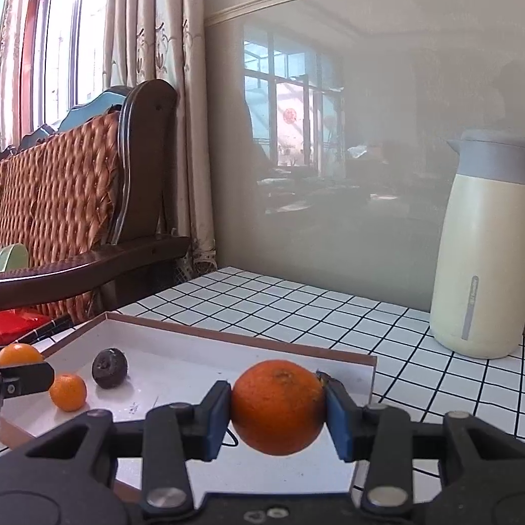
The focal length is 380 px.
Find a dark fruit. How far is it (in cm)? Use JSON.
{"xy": [110, 361], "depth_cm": 36.9}
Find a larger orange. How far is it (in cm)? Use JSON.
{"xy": [279, 407], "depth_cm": 12.3}
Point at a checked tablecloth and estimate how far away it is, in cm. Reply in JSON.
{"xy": [514, 403], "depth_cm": 33.2}
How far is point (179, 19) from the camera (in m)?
0.627
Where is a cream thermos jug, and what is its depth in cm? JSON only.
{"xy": [489, 257], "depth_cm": 37.6}
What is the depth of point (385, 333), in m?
0.493
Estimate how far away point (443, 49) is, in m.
0.433
